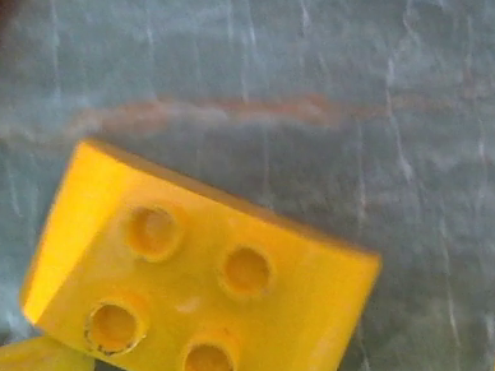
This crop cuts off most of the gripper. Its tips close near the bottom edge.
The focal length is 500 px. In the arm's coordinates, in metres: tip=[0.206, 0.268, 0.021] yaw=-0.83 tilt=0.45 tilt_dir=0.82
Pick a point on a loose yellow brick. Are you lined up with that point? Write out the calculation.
Loose yellow brick: at (202, 302)
Where the gripper would land: (296, 356)
Gap right in the picture ~ -0.015 m
Gap up in the picture ~ 0.013 m
Picture right, in the arm's axes = (cos(yaw), sin(yaw)) = (cos(-0.83), sin(-0.83)) = (0.675, -0.738)
Picture up, in the arm's axes = (-sin(yaw), cos(yaw)) = (0.738, 0.675)
Move = gap right * picture right + gap up * picture up = -0.015 * (0.675, -0.738) + 0.013 * (0.738, 0.675) = (-0.001, 0.020) m
New position = tip + move = (0.206, 0.268) + (-0.001, 0.020) = (0.205, 0.288) m
Length of the move = sqrt((-0.001)**2 + 0.020**2) = 0.02002 m
Lined up (within 0.02 m)? 0.02002 >= 0.02, so no
